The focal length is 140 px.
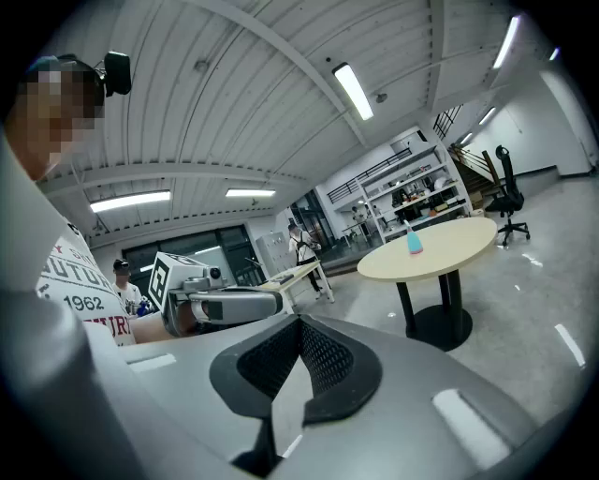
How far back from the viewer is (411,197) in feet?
7.83

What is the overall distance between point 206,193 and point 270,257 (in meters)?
2.39

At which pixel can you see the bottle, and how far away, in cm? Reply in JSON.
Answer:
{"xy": [413, 242], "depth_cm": 70.9}

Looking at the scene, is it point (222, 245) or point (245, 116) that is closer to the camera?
point (245, 116)

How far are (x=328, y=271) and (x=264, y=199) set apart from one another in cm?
291.0

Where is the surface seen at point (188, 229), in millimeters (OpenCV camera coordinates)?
(-2976, -392, 3197)

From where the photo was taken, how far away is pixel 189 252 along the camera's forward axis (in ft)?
10.70

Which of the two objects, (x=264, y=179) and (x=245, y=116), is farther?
(x=264, y=179)

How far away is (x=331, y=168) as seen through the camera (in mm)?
3557

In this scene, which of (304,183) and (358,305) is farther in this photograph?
(304,183)

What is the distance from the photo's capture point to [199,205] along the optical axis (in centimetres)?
287.7

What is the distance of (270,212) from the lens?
508.1cm

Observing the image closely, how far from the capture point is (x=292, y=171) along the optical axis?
3.28m

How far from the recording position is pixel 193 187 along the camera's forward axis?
2195mm

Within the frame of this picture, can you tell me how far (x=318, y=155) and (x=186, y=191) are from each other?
2948 mm

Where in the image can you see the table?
(450,251)

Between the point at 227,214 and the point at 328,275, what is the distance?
136.21 inches

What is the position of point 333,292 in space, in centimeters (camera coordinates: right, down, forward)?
(67.3, 98.3, 270.7)

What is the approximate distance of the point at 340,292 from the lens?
2593mm
